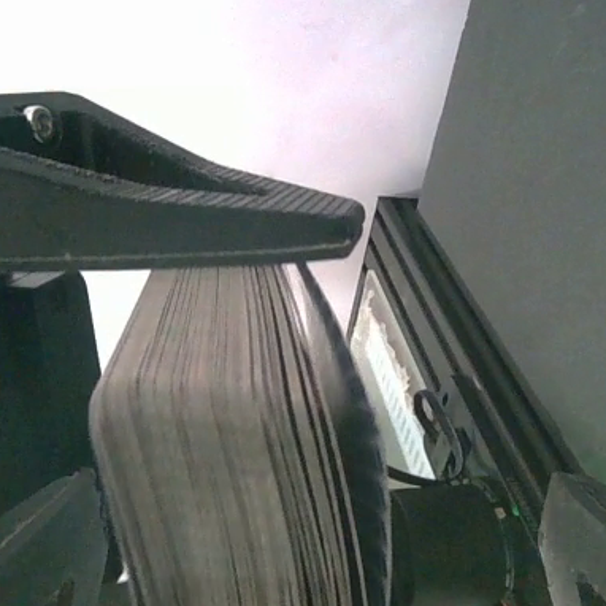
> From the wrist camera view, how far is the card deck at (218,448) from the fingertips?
4.7 cm
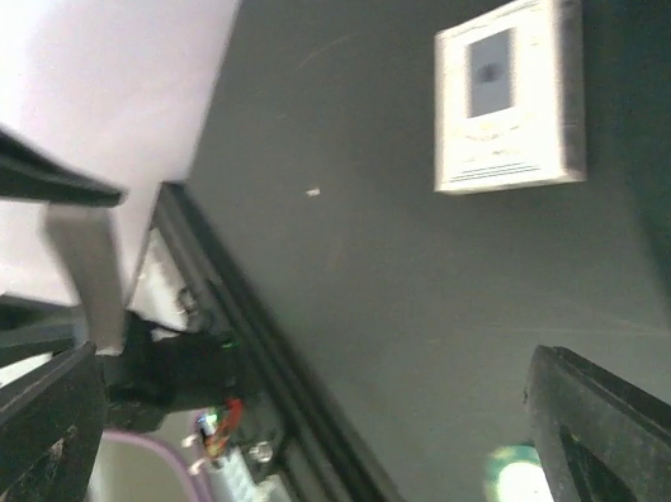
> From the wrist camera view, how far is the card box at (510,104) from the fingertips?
18.3 cm
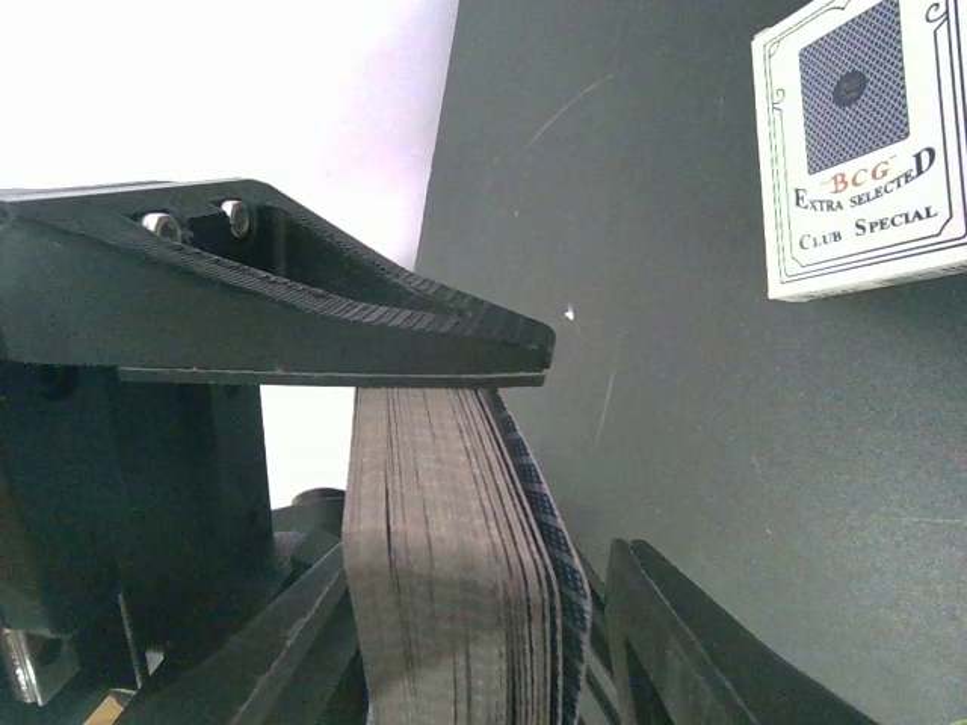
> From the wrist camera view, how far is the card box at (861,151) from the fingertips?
15.5 cm
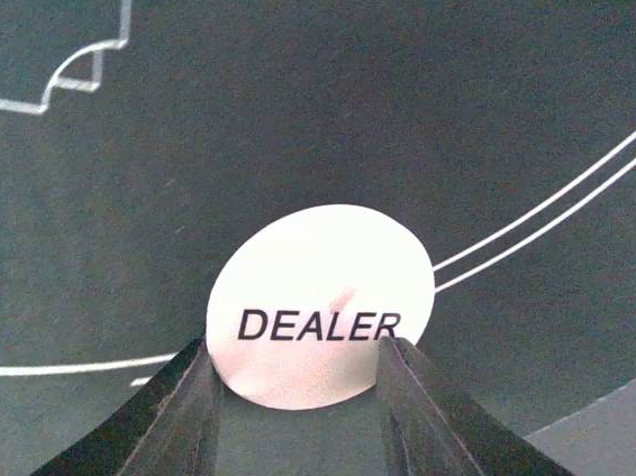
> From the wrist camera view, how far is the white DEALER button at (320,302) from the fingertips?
1.7 cm
